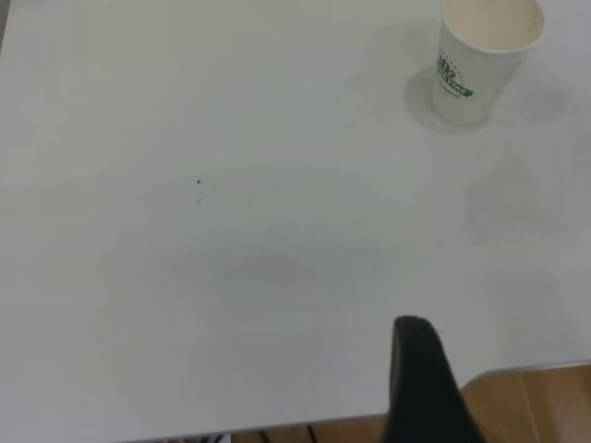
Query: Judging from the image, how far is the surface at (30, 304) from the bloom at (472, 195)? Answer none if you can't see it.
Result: none
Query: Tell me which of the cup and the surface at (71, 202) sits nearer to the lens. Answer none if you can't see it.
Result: the cup
